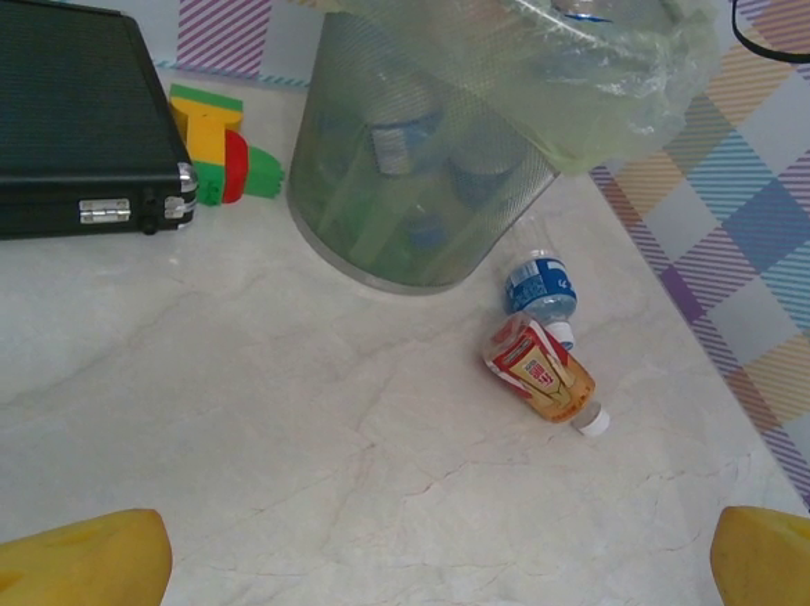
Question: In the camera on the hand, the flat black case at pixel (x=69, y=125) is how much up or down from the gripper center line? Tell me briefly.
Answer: Estimate: 1.5 inches up.

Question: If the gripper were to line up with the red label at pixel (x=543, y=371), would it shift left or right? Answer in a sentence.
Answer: Pretty sure it's right.

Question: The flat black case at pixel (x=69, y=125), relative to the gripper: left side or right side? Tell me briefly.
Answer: left

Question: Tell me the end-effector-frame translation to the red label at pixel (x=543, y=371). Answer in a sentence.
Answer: It's 3.7 inches right, 6.4 inches down and 13.3 inches forward.

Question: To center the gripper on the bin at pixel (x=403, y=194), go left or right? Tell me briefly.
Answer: left

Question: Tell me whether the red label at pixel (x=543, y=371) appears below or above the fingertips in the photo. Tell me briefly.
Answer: In the photo, the red label at pixel (x=543, y=371) is above the fingertips.

